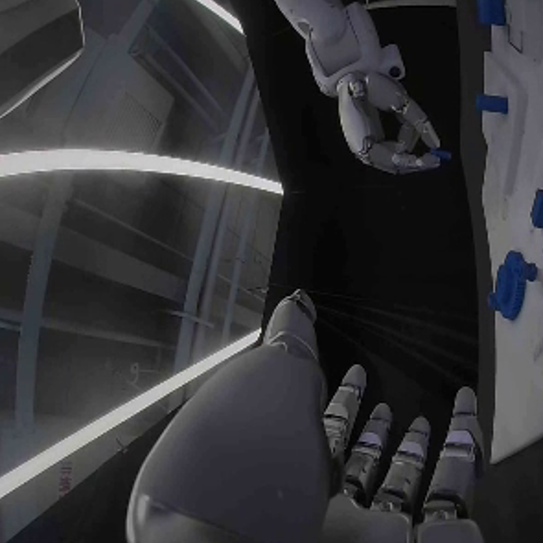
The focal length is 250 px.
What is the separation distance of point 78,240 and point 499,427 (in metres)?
2.324

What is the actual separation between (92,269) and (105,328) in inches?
16.93

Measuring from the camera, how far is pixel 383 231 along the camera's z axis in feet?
4.022

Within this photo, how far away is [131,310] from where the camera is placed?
206.1 centimetres

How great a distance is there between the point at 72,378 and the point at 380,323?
7.766 feet

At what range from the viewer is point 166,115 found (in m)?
2.536

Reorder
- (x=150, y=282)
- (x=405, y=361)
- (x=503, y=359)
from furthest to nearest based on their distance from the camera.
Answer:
1. (x=150, y=282)
2. (x=405, y=361)
3. (x=503, y=359)

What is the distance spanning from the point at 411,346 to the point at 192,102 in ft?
9.931

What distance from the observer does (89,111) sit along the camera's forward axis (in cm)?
186.8

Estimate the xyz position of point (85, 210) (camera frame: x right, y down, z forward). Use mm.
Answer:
(-1566, -489, 1811)

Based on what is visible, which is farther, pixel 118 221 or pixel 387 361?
pixel 118 221

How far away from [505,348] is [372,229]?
1169 millimetres

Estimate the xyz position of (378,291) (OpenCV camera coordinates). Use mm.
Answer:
(517, 65, 1150)

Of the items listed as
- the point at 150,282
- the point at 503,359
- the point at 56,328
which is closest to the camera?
the point at 503,359

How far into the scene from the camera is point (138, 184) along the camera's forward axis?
216.5cm

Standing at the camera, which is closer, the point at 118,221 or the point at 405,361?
the point at 405,361

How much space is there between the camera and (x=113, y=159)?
52.55 inches

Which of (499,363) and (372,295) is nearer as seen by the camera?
(499,363)

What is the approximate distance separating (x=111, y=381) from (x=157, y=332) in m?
0.587

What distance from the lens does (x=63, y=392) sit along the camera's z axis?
5.275 ft

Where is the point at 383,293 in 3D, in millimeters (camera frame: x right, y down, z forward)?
(536, 70, 1127)

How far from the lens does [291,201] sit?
1821 mm

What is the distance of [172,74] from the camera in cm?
252.0
